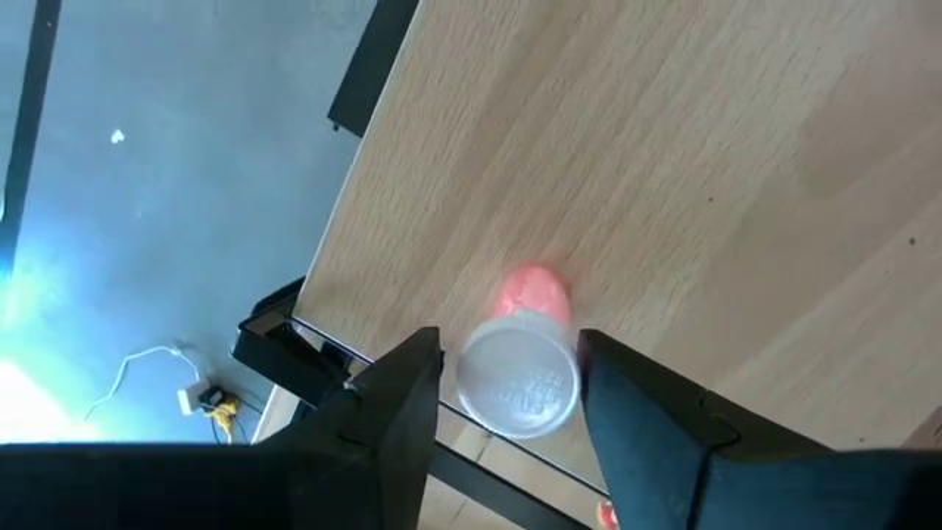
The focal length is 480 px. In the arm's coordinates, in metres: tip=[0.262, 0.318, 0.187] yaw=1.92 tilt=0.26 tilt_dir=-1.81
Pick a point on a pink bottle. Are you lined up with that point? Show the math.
Pink bottle: pixel (518, 354)
Going straight down, the gripper lands at: (518, 352)
Error right in the picture ≈ 0.001 m
Error up in the picture ≈ 0.002 m
Picture right, in the arm's axes = (cos(yaw), sin(yaw)) = (cos(1.92), sin(1.92)) = (-0.342, 0.940)
Picture up, in the arm's axes = (-sin(yaw), cos(yaw)) = (-0.940, -0.342)
Move = error right × picture right + error up × picture up = 0.001 × (-0.342, 0.940) + 0.002 × (-0.940, -0.342) = (-0.002, 0.000) m
Target = tip + move = (0.262, 0.318) + (-0.002, 0.000) = (0.260, 0.318) m
Length of the move = √((-0.002)² + 0.000²) = 0.002 m
Lined up (within 0.02 m)? 0.002 < 0.02, so yes
